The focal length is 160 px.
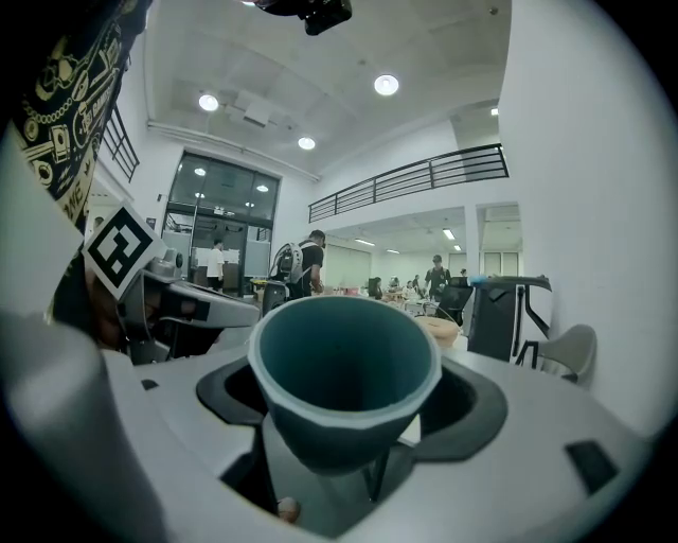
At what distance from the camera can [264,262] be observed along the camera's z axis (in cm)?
560.8

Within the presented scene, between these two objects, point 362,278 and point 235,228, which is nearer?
point 235,228

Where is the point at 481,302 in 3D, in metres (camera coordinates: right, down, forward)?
(1.162, 0.287, 1.097)

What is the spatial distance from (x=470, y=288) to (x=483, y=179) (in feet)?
6.631

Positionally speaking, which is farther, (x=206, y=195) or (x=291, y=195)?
(x=291, y=195)

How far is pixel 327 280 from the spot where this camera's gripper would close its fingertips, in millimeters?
6818

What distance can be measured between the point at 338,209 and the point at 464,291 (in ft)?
14.270

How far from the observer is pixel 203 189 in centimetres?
399.6

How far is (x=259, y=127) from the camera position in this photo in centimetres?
380.1

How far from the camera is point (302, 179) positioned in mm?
6079

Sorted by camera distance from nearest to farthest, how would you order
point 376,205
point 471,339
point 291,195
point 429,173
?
point 471,339 → point 429,173 → point 376,205 → point 291,195

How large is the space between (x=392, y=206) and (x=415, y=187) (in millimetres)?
699

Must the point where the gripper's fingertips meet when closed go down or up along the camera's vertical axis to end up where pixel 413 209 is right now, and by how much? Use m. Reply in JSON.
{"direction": "up", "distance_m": 1.308}

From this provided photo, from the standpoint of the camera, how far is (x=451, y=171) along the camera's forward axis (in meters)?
2.655

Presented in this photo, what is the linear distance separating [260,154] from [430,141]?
5.346m

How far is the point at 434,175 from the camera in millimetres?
2929

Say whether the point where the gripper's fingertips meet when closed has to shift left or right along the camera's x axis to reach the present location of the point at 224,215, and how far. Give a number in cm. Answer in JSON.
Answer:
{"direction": "left", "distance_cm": 399.4}

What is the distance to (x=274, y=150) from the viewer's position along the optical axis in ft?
15.585

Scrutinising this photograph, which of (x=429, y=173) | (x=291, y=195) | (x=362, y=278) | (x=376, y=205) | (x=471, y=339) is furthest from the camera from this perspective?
(x=362, y=278)

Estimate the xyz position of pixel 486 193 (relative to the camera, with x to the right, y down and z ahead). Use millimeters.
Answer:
(2478, -1301, 2080)

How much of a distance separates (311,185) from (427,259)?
18.749ft

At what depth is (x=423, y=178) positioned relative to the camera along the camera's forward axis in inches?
122.74

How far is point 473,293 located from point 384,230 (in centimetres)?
324.8

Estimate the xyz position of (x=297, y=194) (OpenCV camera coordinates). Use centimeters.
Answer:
(-185.7, -298.1, 600.5)

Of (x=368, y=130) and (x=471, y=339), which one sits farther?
(x=368, y=130)

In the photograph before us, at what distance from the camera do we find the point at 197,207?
12.913 ft

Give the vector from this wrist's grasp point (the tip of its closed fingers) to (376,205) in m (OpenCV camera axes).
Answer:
(0.854, -1.674, 3.797)
